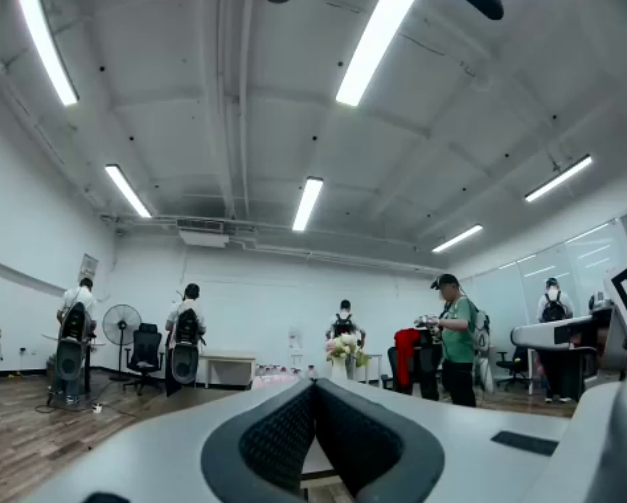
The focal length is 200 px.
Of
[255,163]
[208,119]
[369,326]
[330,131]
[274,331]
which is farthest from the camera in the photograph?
[369,326]

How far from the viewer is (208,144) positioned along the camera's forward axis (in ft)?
7.932

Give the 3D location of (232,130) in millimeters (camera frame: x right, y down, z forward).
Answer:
(-1015, -1573, 2308)

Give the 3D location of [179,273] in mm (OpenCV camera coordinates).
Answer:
(-2708, 377, 3566)

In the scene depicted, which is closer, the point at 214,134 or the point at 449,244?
the point at 214,134

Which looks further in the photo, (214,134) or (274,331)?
(274,331)

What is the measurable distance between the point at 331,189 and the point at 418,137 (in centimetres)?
171.1

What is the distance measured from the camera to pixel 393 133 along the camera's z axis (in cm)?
258.4

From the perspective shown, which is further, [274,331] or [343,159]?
[274,331]

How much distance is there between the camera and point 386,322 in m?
4.205

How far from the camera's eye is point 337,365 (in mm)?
912

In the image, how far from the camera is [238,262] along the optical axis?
3996 millimetres

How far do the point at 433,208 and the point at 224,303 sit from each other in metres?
4.820

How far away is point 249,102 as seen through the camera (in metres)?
2.064

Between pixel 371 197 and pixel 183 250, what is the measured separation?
3999mm

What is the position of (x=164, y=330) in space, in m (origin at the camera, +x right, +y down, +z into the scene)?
(-2.795, 1.395, 3.017)

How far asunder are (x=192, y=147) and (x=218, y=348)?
10.881ft

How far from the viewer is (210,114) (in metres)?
1.931

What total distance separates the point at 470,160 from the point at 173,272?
581.4 centimetres

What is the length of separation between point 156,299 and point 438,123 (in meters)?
5.521

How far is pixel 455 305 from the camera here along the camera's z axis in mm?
1554

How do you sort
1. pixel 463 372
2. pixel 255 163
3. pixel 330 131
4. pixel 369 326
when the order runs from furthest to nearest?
pixel 369 326 → pixel 255 163 → pixel 330 131 → pixel 463 372

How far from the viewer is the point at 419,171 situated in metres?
3.164
